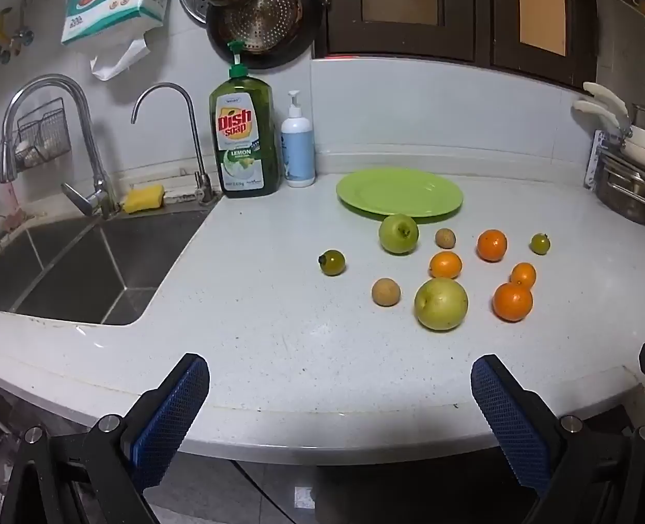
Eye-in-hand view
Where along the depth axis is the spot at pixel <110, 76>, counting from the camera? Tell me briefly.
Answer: Close to 479 millimetres.
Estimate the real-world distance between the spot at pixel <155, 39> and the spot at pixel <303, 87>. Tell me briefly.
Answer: 365 millimetres or so.
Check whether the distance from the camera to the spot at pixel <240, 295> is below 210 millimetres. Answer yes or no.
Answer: no
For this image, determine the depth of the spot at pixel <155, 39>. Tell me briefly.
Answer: Close to 499 millimetres.
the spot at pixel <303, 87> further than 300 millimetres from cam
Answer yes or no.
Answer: yes
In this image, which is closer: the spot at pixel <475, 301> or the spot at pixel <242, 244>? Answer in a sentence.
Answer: It's the spot at pixel <475, 301>.
